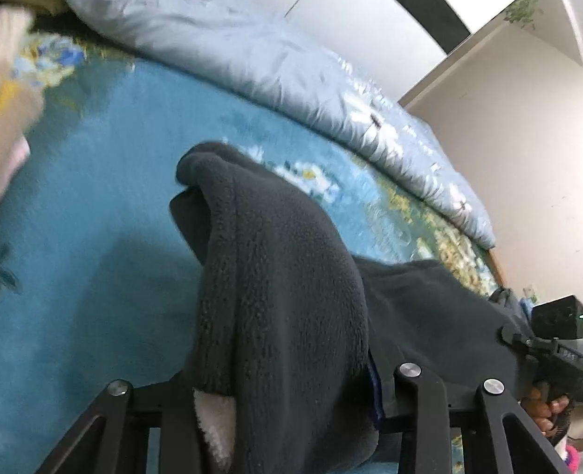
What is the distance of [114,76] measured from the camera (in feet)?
1.069

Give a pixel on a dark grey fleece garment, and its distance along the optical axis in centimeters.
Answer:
[288,293], 8.8 centimeters

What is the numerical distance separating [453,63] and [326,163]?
3.660 metres

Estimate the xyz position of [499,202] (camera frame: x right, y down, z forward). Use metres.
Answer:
(1.851, -0.308, 2.048)

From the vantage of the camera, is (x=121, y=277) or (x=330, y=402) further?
(x=121, y=277)

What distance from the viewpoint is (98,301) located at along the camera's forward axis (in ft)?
0.622

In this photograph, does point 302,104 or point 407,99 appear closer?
point 302,104

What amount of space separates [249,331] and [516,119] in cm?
314.8

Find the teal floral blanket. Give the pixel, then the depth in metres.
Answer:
(78, 200), 0.217 metres

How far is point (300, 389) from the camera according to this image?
7.8cm

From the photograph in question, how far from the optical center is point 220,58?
0.457 meters

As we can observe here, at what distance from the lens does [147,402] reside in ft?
0.215

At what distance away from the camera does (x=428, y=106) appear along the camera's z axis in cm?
304.5

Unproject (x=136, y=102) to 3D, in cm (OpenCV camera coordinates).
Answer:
(-22.1, -19.0, 33.0)

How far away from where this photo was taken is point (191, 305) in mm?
241

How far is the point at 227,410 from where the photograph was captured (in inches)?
2.53

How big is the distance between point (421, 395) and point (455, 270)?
2.421ft

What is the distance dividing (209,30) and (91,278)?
526mm

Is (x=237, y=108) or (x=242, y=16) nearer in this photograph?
(x=237, y=108)
